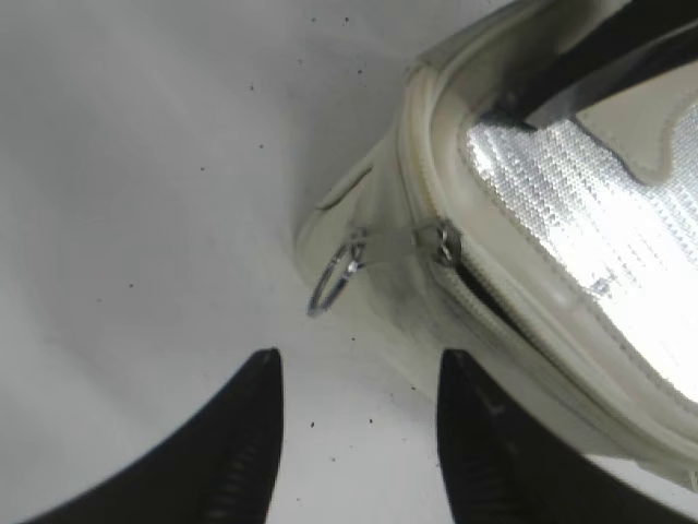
### Which has the larger depth value, point 36,61 or the zipper at 480,293?
point 36,61

### Which has the larger depth value, point 240,452 or point 20,409?
point 20,409

### Which has the larger depth value, point 429,170 or point 100,231?
point 100,231

### Which has the larger depth value, point 319,426 or point 664,300?
point 319,426

